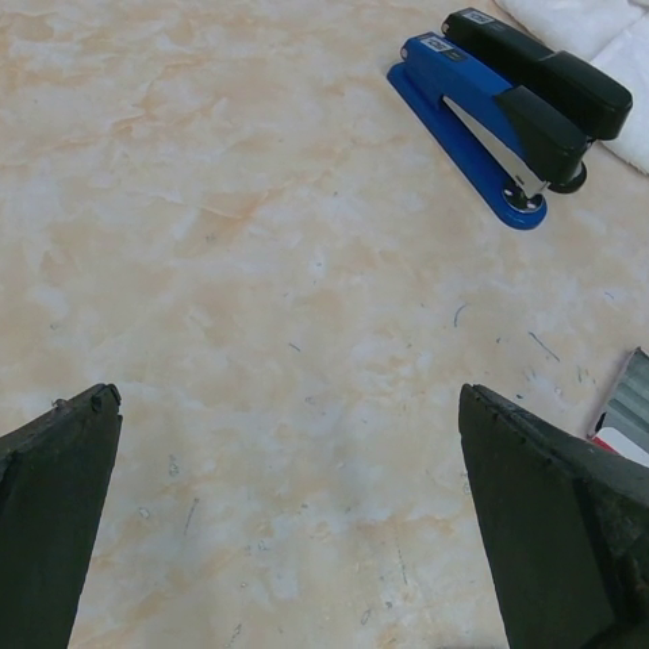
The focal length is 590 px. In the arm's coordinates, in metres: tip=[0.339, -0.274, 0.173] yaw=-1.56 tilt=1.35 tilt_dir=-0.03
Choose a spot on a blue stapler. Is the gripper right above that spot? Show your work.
Blue stapler: at (515, 104)
Going straight down, the gripper lands at: (239, 508)
Error right in the picture: about 0.153 m
Error up in the picture: about 0.228 m
Picture right, in the arm's axes = (cos(yaw), sin(yaw)) = (cos(-1.56), sin(-1.56)) = (0.011, -1.000)
Picture up, in the arm's axes = (-sin(yaw), cos(yaw)) = (1.000, 0.011)
Move = error right * picture right + error up * picture up = 0.153 * (0.011, -1.000) + 0.228 * (1.000, 0.011) = (0.230, -0.150) m
New position = tip + move = (0.339, -0.274) + (0.230, -0.150) = (0.569, -0.424) m
Length of the move = sqrt(0.230^2 + (-0.150)^2) = 0.275 m
Lined up (within 0.02 m)? 0.275 >= 0.02, so no
